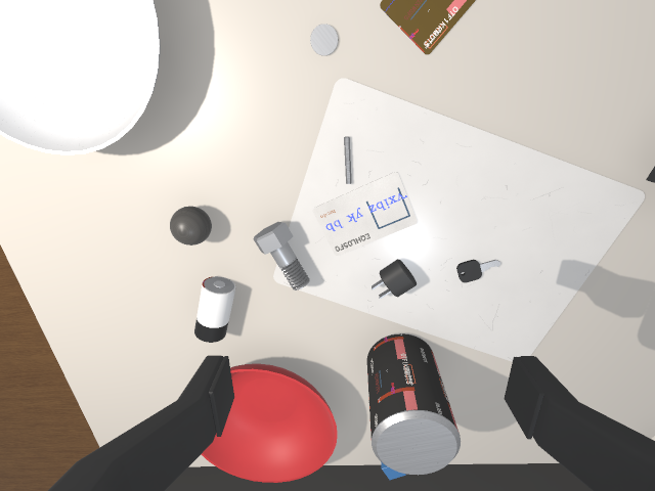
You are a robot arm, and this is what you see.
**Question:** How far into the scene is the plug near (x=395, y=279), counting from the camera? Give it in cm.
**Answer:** 32.6 cm

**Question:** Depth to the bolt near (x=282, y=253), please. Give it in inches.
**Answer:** 12.7 in

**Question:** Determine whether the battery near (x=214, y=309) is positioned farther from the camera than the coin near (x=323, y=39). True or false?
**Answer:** true

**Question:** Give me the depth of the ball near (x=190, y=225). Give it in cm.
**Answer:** 31.0 cm

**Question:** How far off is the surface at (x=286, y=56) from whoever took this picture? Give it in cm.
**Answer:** 28.5 cm

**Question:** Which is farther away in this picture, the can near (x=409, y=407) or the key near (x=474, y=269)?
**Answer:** the key

